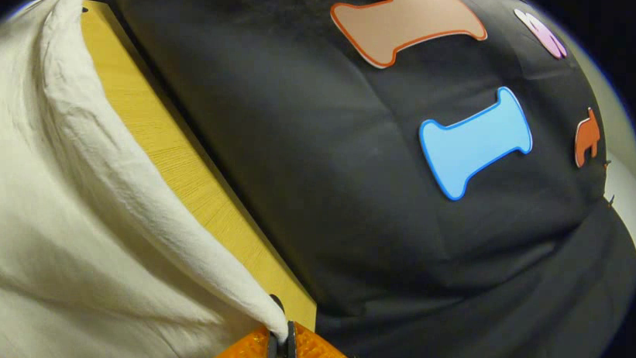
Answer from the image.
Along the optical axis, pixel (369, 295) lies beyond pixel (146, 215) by 431 millimetres.
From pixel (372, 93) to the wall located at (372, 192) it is 190 millimetres.
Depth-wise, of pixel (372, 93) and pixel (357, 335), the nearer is pixel (372, 93).
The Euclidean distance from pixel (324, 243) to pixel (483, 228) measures 354 millimetres.
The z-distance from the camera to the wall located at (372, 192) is 408 millimetres.
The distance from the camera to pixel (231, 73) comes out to 349 millimetres.
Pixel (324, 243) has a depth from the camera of 458 millimetres.
